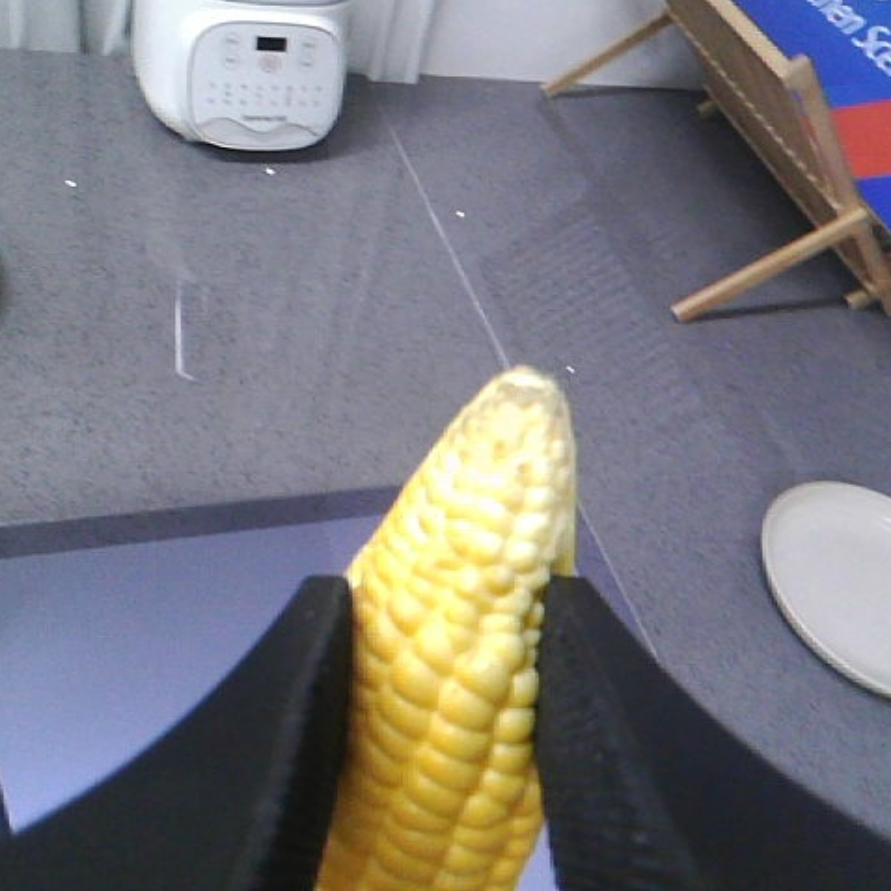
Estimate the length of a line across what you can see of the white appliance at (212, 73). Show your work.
Actual size ≈ 21.0 cm
Endpoints: (137, 73), (345, 73)
Size in pixels = 345 - 137 = 208 px
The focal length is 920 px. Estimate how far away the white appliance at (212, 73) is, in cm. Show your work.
Distance = focal length × actual size / size in pixels = 920 × 21.0 / 208 = 92.9 cm
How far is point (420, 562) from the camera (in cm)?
11.4
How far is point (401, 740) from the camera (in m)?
0.112
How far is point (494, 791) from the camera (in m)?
0.113
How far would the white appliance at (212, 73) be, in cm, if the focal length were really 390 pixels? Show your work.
Distance = focal length × actual size / size in pixels = 390 × 21.0 / 208 = 39.4 cm
